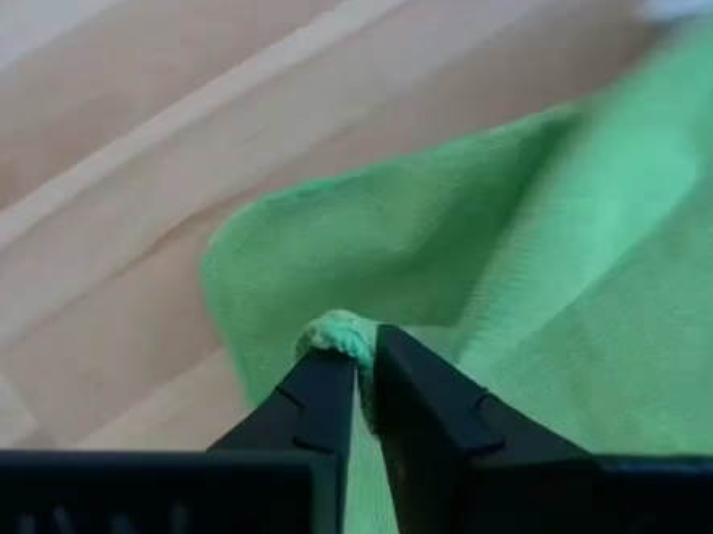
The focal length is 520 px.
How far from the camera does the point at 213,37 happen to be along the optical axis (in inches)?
8.25

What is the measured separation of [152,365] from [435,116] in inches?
6.22

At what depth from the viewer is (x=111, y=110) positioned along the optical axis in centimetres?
20.2

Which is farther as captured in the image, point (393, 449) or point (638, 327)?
point (638, 327)

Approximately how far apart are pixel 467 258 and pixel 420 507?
15.8 centimetres

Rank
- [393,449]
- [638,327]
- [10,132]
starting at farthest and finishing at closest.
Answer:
[638,327]
[10,132]
[393,449]

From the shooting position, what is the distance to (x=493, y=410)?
0.07 meters

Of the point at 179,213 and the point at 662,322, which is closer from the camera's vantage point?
the point at 179,213

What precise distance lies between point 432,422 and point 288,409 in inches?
0.74

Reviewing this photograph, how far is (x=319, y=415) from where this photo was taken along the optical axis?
0.223ft

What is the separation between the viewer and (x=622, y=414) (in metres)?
0.23

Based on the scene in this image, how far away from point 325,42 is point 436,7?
0.05m

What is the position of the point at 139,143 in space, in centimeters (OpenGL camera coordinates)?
(-8.8, 5.0, -20.4)

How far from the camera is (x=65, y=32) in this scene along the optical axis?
0.20 meters

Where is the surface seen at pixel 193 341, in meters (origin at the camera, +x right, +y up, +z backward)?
(-0.067, -0.031, -0.208)

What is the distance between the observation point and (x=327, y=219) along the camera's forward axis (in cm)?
21.3

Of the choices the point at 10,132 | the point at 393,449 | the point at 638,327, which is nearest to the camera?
the point at 393,449

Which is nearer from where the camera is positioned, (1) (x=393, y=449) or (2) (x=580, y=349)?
(1) (x=393, y=449)

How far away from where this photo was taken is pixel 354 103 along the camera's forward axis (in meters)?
0.22

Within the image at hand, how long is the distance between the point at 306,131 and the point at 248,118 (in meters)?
0.02

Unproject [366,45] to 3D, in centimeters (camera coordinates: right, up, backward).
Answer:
(0.4, 9.4, -22.1)

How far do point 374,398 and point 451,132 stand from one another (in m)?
0.16

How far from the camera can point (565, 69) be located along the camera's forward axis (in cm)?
23.7
